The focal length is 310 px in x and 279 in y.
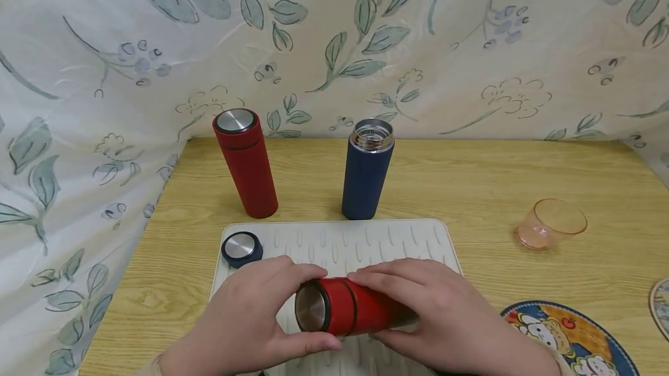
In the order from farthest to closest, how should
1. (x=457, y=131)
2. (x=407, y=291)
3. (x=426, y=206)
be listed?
(x=457, y=131) → (x=426, y=206) → (x=407, y=291)

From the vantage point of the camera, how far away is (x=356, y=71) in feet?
1.98

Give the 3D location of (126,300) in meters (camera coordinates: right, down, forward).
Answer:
(-0.332, 0.199, 0.455)

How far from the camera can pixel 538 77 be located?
0.63 m

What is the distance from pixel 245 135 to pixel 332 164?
28.5cm

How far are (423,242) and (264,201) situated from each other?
292 mm

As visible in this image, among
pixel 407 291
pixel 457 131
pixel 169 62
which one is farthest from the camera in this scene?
pixel 457 131

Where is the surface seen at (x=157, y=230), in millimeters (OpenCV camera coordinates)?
(-333, 88, 549)

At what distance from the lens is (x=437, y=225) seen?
0.57 meters

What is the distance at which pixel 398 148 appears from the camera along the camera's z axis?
72.6cm

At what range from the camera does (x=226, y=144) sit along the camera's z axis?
0.43 meters

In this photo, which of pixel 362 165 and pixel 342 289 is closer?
pixel 342 289

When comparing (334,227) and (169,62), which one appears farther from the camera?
(334,227)

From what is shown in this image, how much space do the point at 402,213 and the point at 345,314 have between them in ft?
1.13

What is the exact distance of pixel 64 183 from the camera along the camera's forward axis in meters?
0.37

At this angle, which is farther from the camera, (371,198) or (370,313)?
(371,198)

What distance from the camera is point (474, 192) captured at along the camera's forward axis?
0.63m

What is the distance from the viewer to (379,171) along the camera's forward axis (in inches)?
19.36

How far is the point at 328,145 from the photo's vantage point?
0.72 metres

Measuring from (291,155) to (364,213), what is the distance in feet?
0.79

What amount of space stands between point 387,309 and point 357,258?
20.2 centimetres

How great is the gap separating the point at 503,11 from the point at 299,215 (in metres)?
0.50

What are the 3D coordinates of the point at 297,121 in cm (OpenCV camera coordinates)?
(-8.3, -16.6, 69.4)
